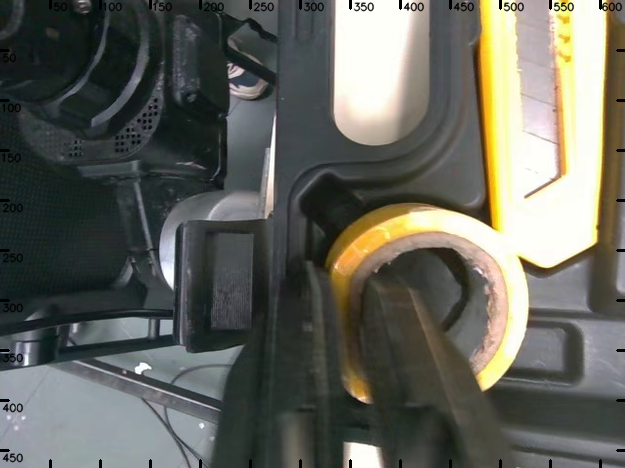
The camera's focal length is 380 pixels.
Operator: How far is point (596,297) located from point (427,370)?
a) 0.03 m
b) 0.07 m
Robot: b) 0.07 m
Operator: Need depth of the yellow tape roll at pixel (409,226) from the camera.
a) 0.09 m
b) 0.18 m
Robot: a) 0.09 m
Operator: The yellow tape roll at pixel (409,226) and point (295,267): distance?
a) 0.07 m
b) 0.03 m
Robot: b) 0.03 m
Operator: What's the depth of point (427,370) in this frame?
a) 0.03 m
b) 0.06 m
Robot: b) 0.06 m
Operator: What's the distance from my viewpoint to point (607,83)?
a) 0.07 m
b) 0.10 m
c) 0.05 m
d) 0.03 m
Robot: b) 0.10 m
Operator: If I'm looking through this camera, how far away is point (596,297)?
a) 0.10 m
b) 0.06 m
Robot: a) 0.10 m
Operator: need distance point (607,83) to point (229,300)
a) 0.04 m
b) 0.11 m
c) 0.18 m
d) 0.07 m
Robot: b) 0.11 m
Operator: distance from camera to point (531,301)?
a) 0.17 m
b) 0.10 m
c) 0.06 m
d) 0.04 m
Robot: b) 0.10 m
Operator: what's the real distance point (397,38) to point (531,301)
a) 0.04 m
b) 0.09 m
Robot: b) 0.09 m
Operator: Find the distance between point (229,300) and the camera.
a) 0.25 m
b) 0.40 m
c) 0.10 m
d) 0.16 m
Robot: c) 0.10 m
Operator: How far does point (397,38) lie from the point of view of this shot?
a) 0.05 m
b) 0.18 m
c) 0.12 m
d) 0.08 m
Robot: c) 0.12 m
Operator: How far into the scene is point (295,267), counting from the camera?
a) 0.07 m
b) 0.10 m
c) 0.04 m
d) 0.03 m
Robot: b) 0.10 m
